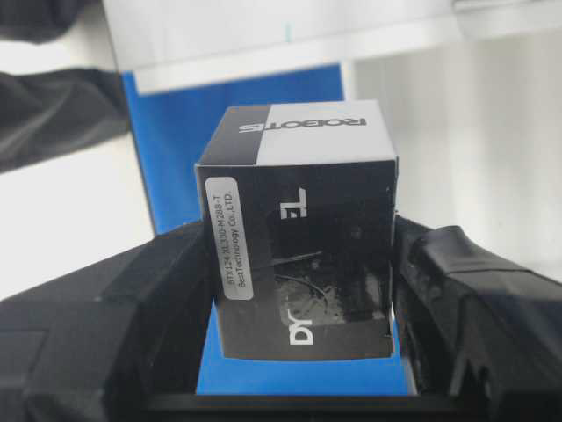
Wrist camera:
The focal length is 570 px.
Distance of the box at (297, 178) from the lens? about 12.8 centimetres
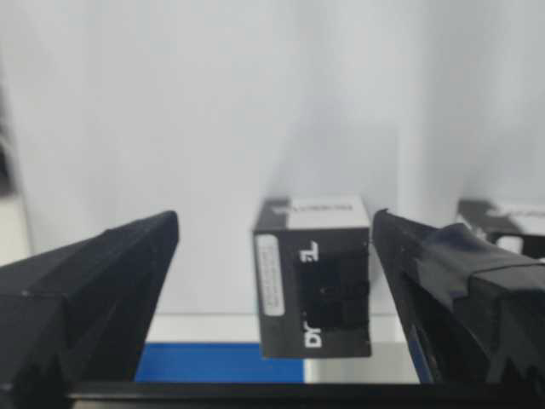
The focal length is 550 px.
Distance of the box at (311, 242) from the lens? about 22.3 centimetres
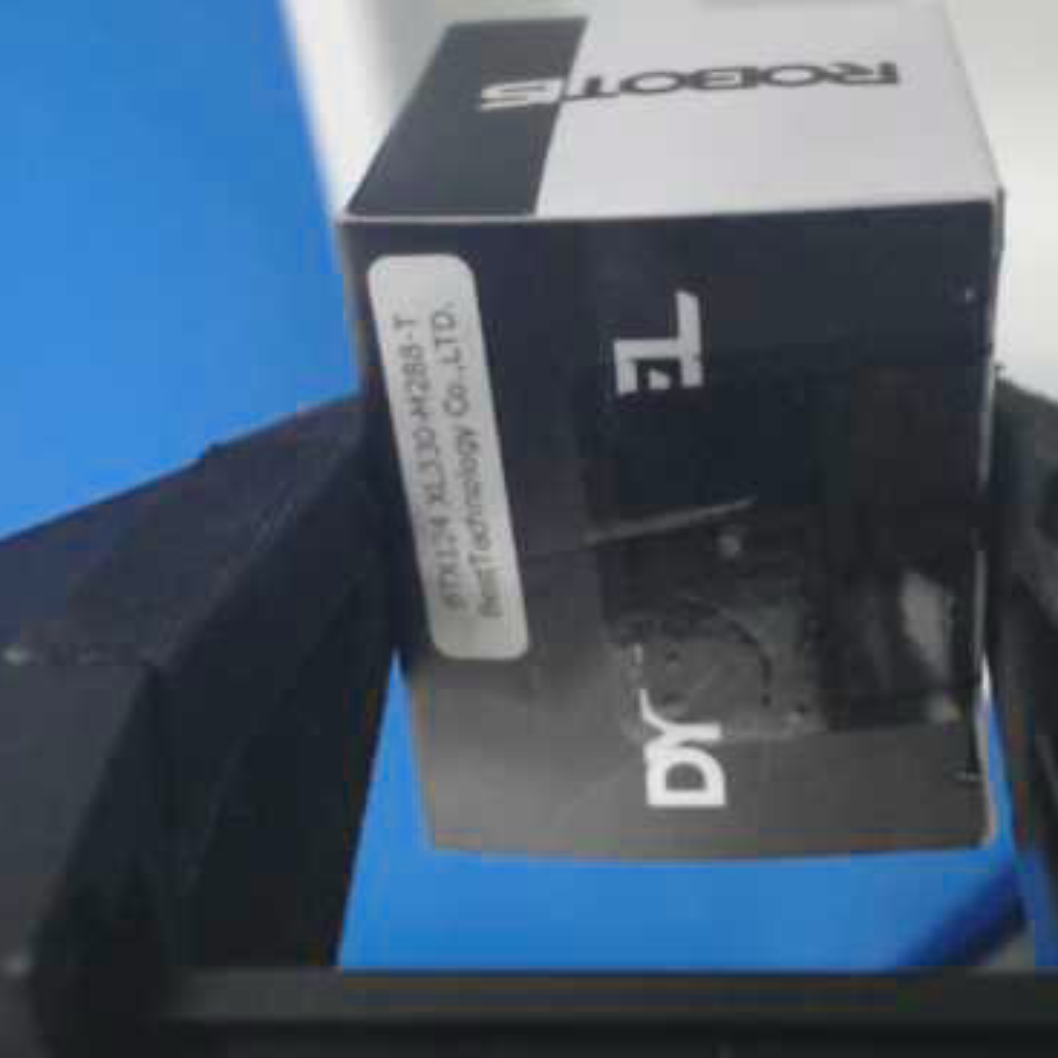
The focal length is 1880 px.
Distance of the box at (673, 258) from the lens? about 12.8 centimetres
